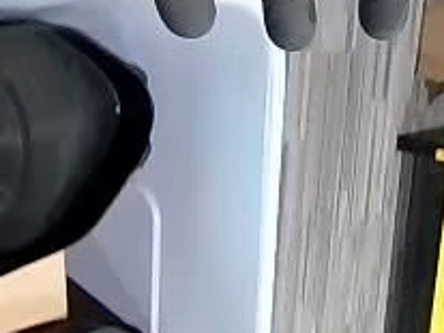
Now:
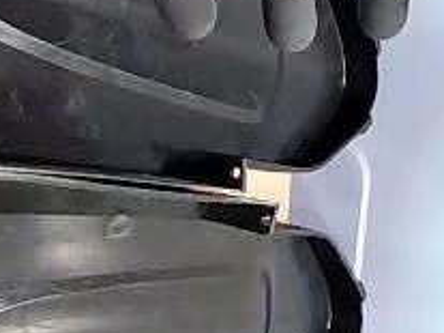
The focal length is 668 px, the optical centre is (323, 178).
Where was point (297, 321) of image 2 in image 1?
out of view
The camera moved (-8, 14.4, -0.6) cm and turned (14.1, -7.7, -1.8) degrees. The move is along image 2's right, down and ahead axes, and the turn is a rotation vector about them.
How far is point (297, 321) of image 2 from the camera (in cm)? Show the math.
In image 1: out of view, so can't triangulate
Depth ~ 37.8 cm
